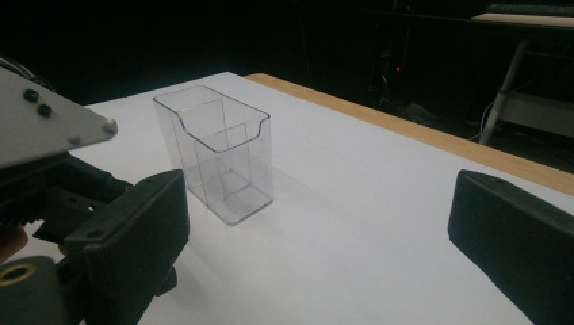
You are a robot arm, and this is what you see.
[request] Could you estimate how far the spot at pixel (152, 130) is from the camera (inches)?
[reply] The depth is 18.7 inches.
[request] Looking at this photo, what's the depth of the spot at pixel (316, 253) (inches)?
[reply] Roughly 10.4 inches from the viewpoint.
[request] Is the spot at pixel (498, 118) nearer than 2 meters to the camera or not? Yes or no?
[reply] yes
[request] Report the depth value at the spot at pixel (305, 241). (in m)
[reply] It's roughly 0.276 meters from the lens.
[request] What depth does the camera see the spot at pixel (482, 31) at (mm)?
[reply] Roughly 1000 millimeters from the viewpoint.
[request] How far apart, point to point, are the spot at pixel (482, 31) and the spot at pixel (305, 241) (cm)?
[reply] Approximately 110.6 centimeters.
